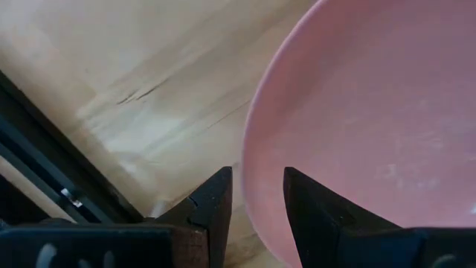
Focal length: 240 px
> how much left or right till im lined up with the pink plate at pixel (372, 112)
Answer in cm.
right: 6.5 centimeters
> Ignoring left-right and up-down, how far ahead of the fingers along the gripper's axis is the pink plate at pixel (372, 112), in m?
0.036 meters
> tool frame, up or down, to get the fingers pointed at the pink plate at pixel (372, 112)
up
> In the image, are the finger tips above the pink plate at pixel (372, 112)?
no
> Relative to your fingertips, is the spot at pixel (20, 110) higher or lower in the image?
higher
